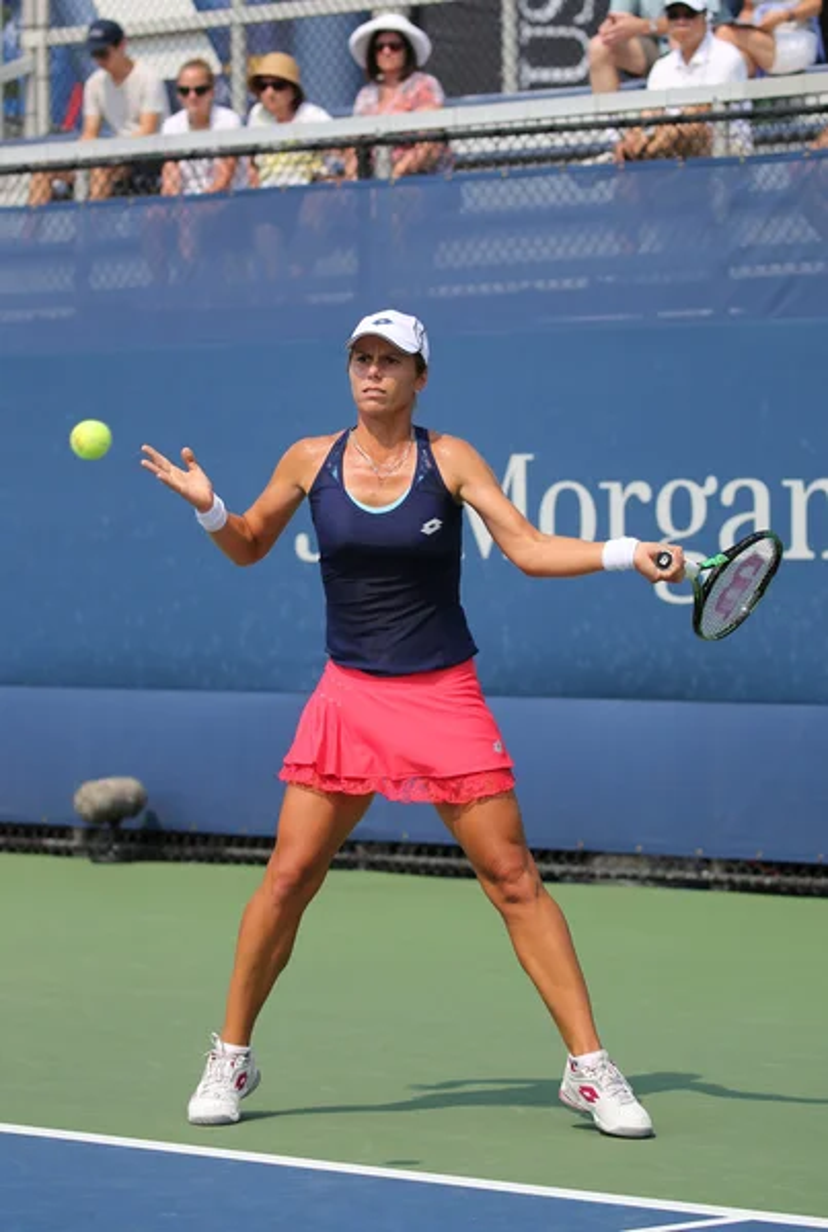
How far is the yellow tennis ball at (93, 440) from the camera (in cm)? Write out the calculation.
Opposite edges: (69, 440), (112, 440)
Physical size ≈ 11.5 cm
Size in the image = 112 - 69 = 43 px
Focal length ≈ 4660 px
Depth = focal length · physical size / size in the image = 4660 · 11.5 / 43 = 1246.3 cm
